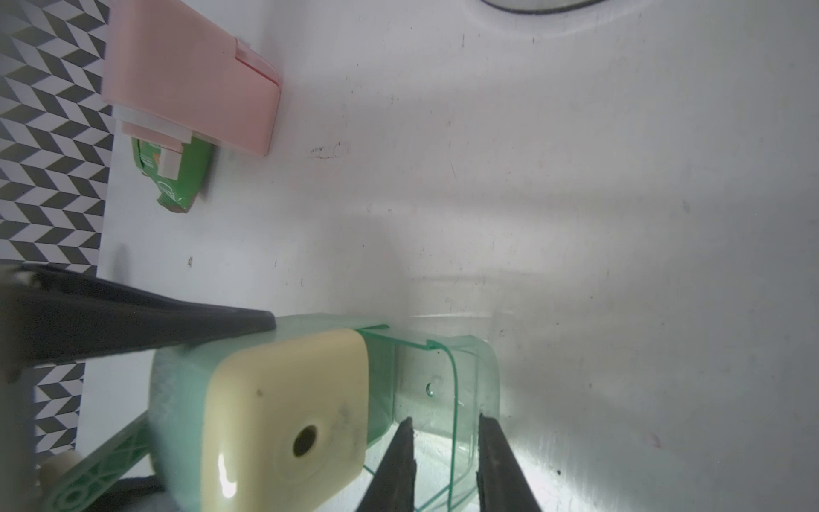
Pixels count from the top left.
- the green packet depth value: 21.7 centimetres.
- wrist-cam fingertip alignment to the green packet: 19.3 centimetres to the left, then 4.9 centimetres up.
